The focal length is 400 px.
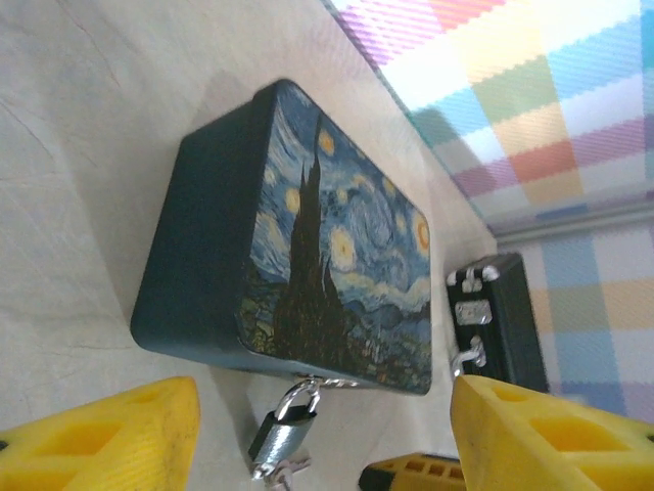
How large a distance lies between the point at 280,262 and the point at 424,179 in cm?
41.6

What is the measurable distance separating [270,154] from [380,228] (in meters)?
0.095

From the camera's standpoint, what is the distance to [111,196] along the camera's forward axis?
18.7 centimetres

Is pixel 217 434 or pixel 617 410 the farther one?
pixel 617 410

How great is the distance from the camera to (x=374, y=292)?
21.9 centimetres

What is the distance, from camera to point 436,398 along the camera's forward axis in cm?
44.4

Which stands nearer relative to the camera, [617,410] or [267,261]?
[267,261]

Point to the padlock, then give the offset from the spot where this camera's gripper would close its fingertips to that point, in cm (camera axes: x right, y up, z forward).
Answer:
[278, 439], offset (-2.3, -6.6, 11.7)

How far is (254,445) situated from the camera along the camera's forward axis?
0.213m

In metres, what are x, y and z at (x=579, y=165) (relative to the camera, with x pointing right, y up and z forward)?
(0.415, 0.131, 0.637)

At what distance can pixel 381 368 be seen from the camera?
21.2 cm

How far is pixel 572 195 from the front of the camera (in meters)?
0.719

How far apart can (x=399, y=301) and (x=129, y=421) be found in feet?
0.623

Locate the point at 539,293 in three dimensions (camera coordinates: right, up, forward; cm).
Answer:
(43.0, -9.1, 78.6)

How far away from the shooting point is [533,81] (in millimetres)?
493

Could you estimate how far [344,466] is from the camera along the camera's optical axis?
0.292 m

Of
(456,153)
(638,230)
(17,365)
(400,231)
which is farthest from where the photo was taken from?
(638,230)
